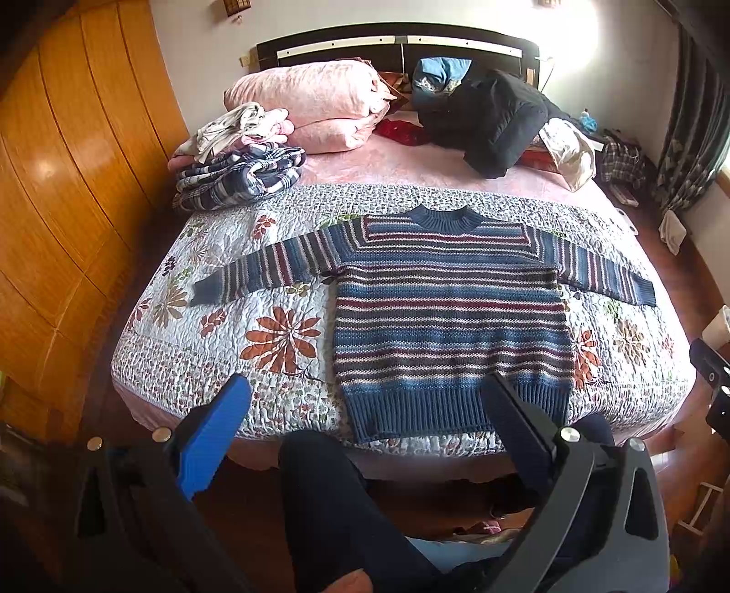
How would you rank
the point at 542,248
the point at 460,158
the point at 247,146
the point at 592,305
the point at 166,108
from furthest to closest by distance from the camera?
the point at 166,108 → the point at 460,158 → the point at 247,146 → the point at 542,248 → the point at 592,305

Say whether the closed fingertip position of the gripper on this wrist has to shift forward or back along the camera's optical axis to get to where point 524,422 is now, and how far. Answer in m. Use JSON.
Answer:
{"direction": "back", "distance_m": 0.050}

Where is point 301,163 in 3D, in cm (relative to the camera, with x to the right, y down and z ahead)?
(-23.0, -48.4, 89.6)

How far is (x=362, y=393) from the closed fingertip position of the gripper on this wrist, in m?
0.35

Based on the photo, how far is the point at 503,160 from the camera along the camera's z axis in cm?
74.4

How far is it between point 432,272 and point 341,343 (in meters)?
0.26

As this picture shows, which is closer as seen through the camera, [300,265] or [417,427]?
[417,427]

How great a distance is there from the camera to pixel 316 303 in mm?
594

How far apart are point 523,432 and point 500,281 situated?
565 millimetres

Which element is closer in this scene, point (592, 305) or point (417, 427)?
point (417, 427)

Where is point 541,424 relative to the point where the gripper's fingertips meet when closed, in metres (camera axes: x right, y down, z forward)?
(0.060, 0.008, -0.055)

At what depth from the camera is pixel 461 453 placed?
41.3 cm

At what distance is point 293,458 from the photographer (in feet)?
1.24

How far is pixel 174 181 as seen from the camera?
3.030 feet

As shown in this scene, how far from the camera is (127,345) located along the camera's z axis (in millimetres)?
575

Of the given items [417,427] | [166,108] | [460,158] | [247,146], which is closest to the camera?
[417,427]

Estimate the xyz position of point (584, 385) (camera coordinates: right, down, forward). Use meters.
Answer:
(0.431, 0.170, 0.413)

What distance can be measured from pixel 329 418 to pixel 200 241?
2.327 ft

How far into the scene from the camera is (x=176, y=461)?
64 millimetres

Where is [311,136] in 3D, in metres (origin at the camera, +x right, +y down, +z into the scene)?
(-0.212, -0.624, 0.933)

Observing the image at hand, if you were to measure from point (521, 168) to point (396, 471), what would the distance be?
1105mm

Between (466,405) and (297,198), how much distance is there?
2.486 feet

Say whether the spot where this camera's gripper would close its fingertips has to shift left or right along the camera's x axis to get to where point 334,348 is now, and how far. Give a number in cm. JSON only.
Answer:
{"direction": "left", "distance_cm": 5.9}

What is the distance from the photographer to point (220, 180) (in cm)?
75.4

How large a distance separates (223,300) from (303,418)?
0.36 metres

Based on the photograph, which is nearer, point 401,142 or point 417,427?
point 417,427

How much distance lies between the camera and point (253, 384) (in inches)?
19.18
